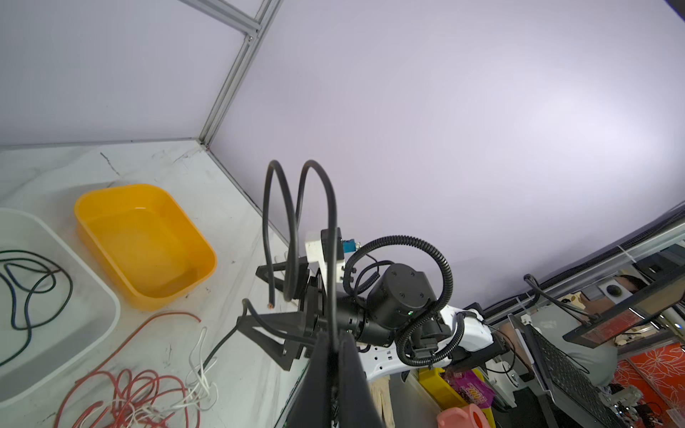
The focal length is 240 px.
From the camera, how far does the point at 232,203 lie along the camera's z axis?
2.464 ft

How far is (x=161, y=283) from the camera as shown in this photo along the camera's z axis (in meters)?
0.48

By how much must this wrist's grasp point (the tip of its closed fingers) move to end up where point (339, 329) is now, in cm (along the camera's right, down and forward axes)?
(0.5, 9.4, 22.0)

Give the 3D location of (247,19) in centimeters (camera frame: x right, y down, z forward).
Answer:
(-23.5, -47.3, 63.8)

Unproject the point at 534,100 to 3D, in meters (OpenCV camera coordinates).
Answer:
(0.435, -0.226, 0.527)

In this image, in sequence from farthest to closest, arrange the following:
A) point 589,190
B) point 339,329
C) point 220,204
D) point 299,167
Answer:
point 299,167 → point 220,204 → point 589,190 → point 339,329

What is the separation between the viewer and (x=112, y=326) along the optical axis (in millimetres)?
351

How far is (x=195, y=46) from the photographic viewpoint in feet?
1.99

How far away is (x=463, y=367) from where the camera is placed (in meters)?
0.49

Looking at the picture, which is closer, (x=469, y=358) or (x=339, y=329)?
(x=339, y=329)

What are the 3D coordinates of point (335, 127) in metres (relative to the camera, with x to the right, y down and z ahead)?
(-0.002, -0.229, 0.705)

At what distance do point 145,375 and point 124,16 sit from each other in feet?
2.00

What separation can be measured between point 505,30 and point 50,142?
3.297 feet

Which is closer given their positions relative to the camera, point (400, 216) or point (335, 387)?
point (335, 387)

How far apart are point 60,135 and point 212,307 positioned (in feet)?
1.59

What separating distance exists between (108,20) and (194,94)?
0.878 ft

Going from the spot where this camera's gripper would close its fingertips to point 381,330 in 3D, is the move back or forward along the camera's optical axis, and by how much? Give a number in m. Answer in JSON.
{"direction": "forward", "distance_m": 0.230}

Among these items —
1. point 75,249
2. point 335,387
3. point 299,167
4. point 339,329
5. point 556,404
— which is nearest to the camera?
point 335,387

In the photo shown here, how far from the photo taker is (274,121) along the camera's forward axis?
2.532 feet

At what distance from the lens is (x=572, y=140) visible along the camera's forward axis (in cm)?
52.4

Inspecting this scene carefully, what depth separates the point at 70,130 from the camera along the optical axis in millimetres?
533

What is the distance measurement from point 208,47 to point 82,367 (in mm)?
680

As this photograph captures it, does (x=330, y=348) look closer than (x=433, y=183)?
Yes

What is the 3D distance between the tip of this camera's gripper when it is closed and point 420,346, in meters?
0.29

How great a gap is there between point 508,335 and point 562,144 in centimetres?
47.0

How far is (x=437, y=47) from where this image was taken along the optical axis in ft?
1.85

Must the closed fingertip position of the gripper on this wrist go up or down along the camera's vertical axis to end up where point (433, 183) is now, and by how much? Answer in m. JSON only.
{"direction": "up", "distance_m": 0.121}
